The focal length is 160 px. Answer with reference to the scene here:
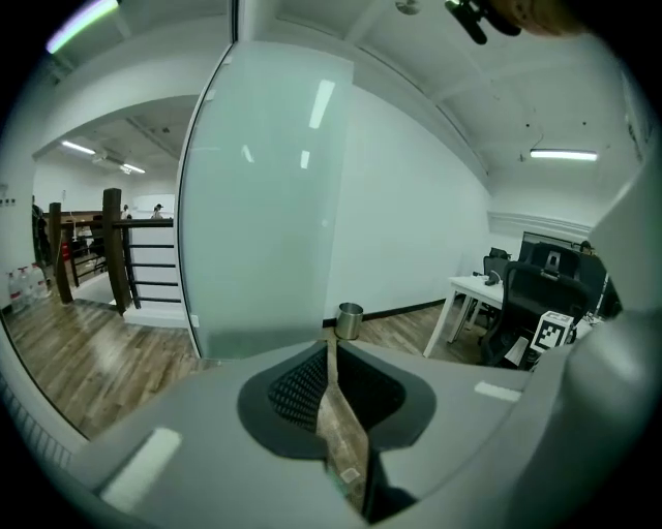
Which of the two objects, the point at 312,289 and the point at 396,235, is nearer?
the point at 312,289

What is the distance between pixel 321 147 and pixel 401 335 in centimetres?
178.5

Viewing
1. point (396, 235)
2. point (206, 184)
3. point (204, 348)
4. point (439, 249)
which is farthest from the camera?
point (439, 249)

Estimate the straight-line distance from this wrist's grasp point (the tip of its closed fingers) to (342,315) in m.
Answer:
1.289

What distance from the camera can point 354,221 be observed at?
1.359 m

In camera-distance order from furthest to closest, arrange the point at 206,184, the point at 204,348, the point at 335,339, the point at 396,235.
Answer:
1. the point at 396,235
2. the point at 335,339
3. the point at 204,348
4. the point at 206,184

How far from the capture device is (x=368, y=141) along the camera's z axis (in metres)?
1.226

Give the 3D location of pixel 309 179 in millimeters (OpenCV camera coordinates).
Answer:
(-119, -488, 818)

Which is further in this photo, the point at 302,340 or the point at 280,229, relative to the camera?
the point at 302,340

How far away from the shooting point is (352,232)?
4.519ft

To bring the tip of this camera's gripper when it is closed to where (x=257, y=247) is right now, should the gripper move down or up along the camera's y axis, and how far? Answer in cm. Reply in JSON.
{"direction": "up", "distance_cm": 14.9}

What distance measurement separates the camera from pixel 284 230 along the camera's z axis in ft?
2.785

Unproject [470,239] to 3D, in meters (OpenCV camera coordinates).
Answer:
(2.651, -0.483, 2.357)

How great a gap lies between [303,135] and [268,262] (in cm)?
76.9

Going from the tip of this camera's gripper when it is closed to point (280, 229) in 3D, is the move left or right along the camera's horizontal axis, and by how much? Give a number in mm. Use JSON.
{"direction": "left", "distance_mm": 288}

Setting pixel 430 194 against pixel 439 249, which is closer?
pixel 430 194

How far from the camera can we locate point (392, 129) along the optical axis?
4.213 feet

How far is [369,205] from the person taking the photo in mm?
1380

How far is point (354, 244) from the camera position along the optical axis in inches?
55.61

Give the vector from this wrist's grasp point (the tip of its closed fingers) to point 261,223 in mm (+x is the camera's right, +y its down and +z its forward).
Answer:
(-389, -278, 687)

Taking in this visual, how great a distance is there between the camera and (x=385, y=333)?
4.881 ft

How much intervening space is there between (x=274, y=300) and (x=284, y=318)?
0.491 ft

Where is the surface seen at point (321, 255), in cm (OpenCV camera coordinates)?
(-5.9, -5.4, 94.7)

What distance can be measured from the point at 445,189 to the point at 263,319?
8.641ft

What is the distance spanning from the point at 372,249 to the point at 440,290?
166.8 cm

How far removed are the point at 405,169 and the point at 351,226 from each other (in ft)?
3.131

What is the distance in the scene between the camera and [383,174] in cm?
136.0
